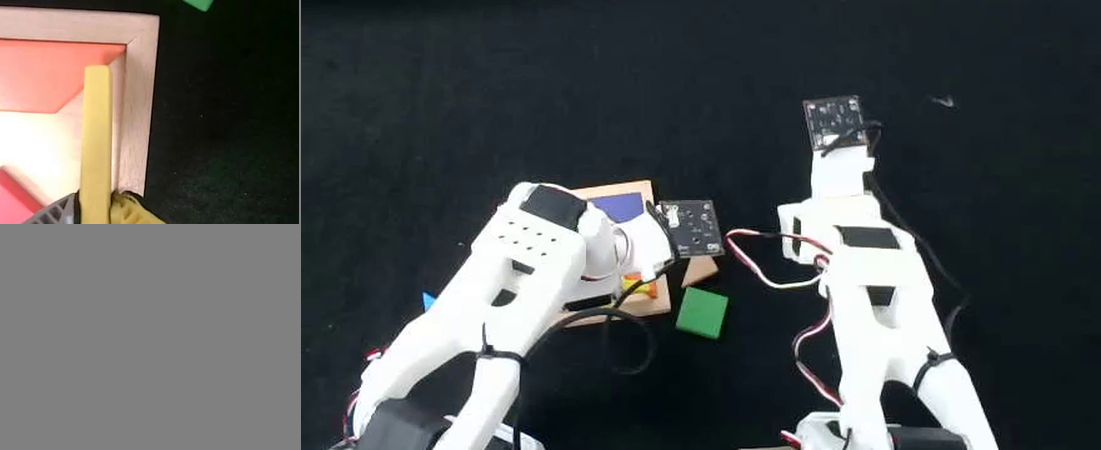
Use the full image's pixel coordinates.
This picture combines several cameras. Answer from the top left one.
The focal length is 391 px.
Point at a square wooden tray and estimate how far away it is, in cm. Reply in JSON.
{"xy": [137, 74], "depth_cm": 13.5}
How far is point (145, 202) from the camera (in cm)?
15.9
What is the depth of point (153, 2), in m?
0.13
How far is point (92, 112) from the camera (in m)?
0.13
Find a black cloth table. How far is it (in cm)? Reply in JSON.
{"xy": [269, 117], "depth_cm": 14.1}
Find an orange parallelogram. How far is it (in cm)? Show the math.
Position in the image: (23, 74)
Opposite edges: (23, 112), (27, 40)
Apparent size = √((27 - 23)² + (112 - 40)²) = 72 px
Physical size ≈ 2.6 cm
Distance from the camera = focal length · physical size / apparent size = 391 · 2.6 / 72 = 14.1 cm
